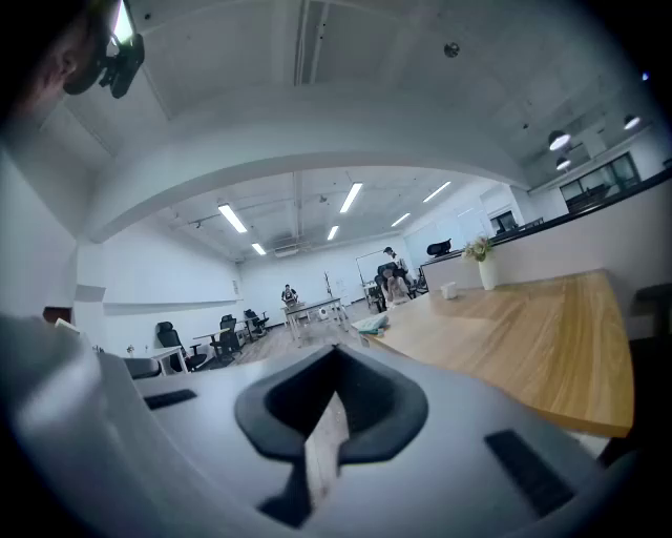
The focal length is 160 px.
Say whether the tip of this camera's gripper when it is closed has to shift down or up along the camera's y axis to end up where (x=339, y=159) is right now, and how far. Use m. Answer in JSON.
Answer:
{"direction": "up", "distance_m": 1.053}

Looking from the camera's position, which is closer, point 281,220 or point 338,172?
point 338,172

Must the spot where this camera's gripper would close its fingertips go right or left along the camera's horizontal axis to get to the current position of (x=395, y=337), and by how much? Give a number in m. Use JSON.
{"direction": "right", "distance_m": 0.275}

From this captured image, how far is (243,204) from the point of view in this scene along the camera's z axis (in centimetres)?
326.0

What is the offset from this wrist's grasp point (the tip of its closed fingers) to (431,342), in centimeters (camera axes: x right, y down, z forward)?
(35.9, 23.1, 38.6)

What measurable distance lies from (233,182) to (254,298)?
18.482ft

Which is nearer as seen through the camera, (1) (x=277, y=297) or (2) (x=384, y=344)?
(2) (x=384, y=344)

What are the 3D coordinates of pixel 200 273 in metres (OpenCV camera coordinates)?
(-3.587, 0.241, 3.438)

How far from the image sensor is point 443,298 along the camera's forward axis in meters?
0.920

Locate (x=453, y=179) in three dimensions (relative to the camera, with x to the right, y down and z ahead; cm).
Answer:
(405.9, -294.5, 429.2)

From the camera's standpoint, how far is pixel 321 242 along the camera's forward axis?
6.430m

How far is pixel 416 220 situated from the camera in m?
6.092

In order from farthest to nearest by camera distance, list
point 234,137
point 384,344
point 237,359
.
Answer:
point 237,359 → point 234,137 → point 384,344

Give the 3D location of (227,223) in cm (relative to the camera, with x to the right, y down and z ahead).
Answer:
(-285.5, -109.6, 364.0)

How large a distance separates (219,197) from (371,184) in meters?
3.972

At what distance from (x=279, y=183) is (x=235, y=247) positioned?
11.000ft

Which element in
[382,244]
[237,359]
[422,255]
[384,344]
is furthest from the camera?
[382,244]

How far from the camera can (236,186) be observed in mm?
2639

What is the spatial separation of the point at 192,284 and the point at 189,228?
1.372m

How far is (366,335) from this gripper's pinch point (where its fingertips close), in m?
0.790

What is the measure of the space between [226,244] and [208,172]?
14.457 ft

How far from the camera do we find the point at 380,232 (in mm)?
6712

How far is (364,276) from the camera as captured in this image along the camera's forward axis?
5.280 metres

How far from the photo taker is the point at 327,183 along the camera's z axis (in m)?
3.882

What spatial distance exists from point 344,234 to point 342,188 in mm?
2478

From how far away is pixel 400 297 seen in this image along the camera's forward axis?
2.209m
